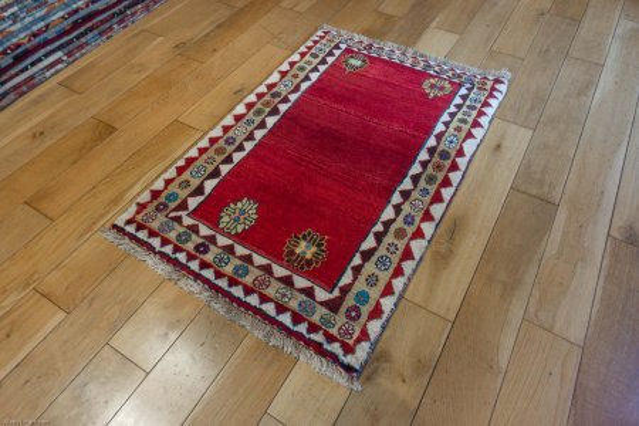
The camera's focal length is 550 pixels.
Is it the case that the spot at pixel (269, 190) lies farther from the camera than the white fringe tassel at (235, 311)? Yep.
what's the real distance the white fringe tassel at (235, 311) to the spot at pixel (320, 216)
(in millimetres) 359 mm.
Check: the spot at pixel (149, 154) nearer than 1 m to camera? Nope.
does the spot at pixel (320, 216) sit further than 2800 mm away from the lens Nope.
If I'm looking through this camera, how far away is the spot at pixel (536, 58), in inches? 76.2 in.
